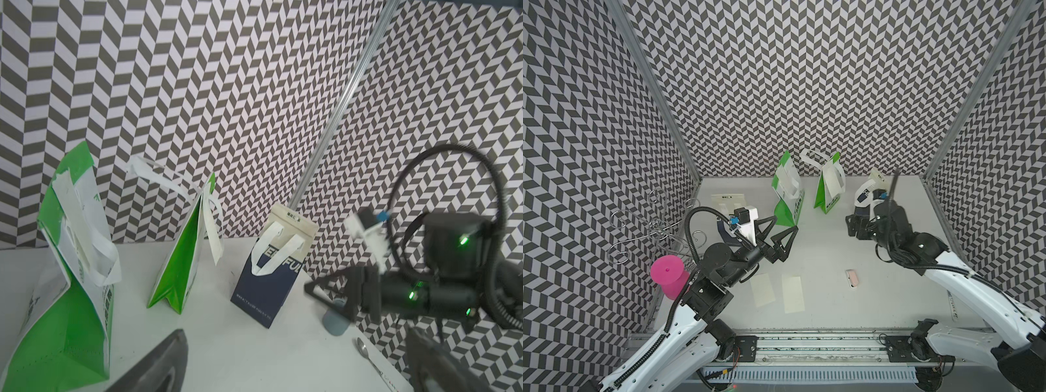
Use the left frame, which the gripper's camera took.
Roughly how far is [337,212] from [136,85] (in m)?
0.676

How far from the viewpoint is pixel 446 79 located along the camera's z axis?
0.590 metres

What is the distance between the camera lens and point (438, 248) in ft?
0.743

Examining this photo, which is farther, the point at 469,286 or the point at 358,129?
the point at 358,129

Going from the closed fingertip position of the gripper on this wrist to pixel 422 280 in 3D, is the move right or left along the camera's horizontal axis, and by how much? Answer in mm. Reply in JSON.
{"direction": "right", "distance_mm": 189}

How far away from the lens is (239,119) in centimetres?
62.7

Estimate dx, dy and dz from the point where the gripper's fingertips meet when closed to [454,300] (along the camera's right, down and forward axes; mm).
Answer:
(211, 56, 132)

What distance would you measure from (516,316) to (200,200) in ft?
1.406

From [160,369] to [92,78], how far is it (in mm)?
500

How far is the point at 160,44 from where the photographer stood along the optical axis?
18.01 inches

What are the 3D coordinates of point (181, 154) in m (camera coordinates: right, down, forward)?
(-0.196, -0.096, 0.586)

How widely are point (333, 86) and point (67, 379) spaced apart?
0.917 meters

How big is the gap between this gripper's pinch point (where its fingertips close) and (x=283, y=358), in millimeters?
483

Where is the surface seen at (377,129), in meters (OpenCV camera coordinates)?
(0.395, -0.211, 0.717)

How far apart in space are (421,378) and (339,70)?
2.811 feet

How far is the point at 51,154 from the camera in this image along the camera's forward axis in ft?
1.463

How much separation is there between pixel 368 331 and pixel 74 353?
75.8 cm

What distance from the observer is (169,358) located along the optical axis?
0.266 ft

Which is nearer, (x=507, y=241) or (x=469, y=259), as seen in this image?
(x=469, y=259)

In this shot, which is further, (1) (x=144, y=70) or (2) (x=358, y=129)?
(2) (x=358, y=129)

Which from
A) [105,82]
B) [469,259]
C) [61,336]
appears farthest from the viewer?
[105,82]

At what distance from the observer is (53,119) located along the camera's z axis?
0.428 metres

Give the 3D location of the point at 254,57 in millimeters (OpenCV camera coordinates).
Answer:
(-11, -318, 570)

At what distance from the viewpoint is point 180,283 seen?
0.458 metres

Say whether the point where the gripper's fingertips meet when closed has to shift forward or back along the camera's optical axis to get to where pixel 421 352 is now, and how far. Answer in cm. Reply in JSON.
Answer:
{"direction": "back", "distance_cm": 2.0}

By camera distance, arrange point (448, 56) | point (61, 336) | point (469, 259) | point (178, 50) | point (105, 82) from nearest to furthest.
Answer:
point (469, 259), point (61, 336), point (105, 82), point (178, 50), point (448, 56)

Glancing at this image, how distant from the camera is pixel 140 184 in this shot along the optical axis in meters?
0.567
